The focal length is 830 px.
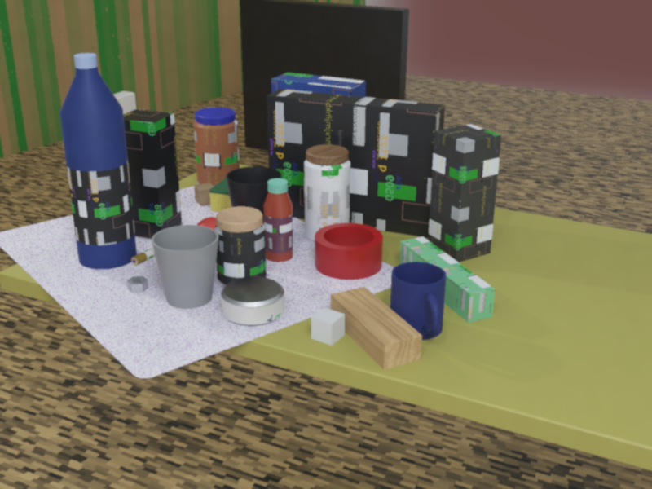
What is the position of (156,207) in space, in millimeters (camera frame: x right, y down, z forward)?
(-269, -59, 1314)

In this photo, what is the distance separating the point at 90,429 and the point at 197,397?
0.942ft

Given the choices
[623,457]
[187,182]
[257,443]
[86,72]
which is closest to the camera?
[623,457]

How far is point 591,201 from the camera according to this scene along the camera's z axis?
354.9cm

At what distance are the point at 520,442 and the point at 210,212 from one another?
41.26 inches

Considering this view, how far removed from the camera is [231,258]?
1.160 m

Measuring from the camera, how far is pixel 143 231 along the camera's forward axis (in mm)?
1342

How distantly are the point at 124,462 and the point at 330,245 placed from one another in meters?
1.033

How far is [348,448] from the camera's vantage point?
2.010 meters

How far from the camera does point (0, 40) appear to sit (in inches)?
153.85

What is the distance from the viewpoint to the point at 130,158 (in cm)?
129.6

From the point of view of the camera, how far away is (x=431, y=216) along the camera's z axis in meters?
1.292

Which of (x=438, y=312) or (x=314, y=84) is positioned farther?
(x=314, y=84)

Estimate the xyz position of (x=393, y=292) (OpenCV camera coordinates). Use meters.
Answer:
(0.086, 0.061, 1.054)

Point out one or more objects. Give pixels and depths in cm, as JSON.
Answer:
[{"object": "box", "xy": [459, 280], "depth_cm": 111.4}]

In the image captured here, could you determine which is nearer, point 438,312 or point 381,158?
point 438,312

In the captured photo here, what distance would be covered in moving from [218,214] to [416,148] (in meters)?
0.341

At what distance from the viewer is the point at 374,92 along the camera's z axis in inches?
149.75
